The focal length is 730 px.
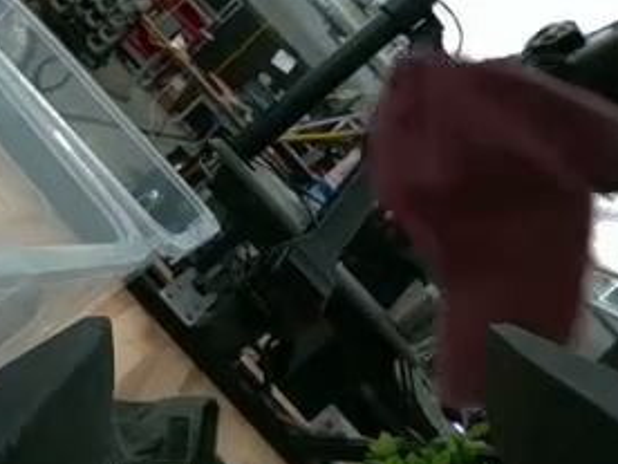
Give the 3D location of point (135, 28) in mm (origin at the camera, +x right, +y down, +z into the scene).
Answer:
(-1115, -1303, 4542)

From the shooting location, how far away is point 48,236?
36.7 centimetres

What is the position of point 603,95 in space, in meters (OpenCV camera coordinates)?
(0.205, -0.096, 0.527)

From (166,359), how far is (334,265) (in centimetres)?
20.1

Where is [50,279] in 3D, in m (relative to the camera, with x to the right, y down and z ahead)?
(-0.084, 0.015, 0.227)

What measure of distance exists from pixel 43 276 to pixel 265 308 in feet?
2.035

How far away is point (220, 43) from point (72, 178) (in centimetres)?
446.9

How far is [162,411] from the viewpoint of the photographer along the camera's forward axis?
0.434 meters

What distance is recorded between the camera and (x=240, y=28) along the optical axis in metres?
4.635

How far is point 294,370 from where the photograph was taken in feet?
3.857

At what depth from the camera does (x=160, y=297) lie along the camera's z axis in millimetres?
804

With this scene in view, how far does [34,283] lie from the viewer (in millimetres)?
218

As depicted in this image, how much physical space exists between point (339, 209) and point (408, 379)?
0.508 meters

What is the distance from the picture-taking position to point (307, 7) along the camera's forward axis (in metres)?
4.976

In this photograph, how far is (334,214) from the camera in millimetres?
765

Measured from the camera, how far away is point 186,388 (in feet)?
2.416
